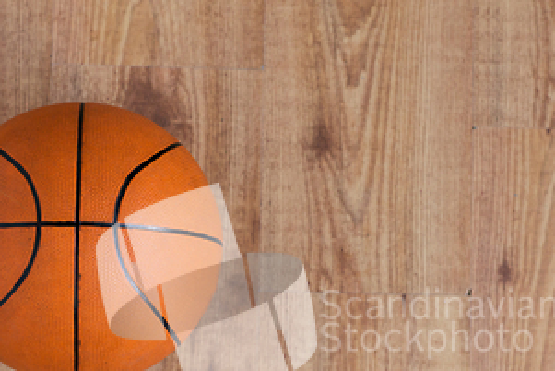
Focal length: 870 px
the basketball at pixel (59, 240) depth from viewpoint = 28.4 in
